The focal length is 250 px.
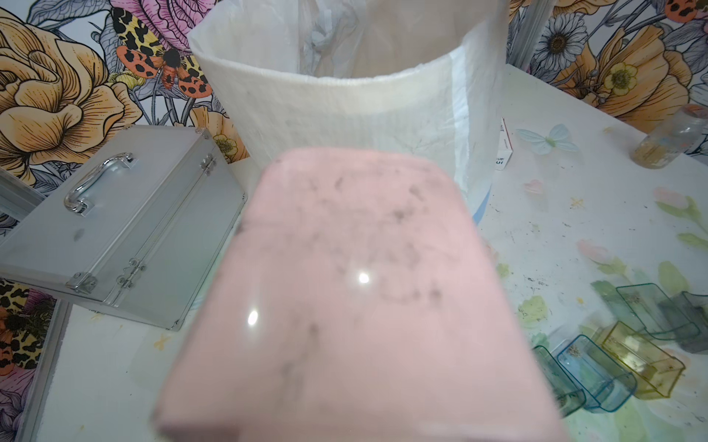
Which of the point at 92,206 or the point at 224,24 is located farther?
the point at 92,206

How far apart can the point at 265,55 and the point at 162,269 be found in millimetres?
294

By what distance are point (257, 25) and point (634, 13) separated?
0.74 meters

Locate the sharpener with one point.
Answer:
(345, 286)

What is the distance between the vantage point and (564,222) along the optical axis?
41.1 centimetres

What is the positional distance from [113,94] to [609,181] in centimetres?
88.8

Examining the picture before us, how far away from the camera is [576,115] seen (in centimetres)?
55.8

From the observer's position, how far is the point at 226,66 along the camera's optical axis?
0.17 metres

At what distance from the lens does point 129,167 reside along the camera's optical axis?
0.35 m

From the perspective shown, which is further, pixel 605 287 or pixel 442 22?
pixel 605 287

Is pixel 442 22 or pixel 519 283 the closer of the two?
pixel 442 22

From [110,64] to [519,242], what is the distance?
71.3 centimetres

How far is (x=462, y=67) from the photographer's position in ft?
0.48

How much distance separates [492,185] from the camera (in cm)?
47.2

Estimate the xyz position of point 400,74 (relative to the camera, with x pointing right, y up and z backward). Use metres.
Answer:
(0.030, 0.072, -0.137)

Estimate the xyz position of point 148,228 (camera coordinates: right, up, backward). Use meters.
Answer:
(-0.251, -0.017, -0.316)

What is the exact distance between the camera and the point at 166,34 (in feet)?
1.33

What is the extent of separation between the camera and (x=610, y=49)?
0.55 metres
